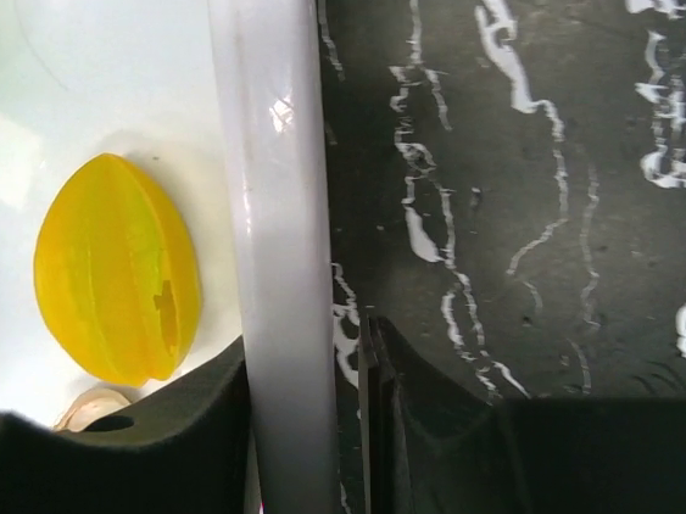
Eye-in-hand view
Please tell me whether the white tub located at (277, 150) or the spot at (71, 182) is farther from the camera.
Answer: The spot at (71, 182)
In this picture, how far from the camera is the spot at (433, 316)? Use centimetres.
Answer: 24.2 centimetres
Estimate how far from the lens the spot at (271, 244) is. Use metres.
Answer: 0.093 metres
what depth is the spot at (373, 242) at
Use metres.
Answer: 0.236 metres
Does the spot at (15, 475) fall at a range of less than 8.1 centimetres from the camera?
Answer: Yep
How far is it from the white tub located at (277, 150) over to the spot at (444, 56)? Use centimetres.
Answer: 14.5 centimetres
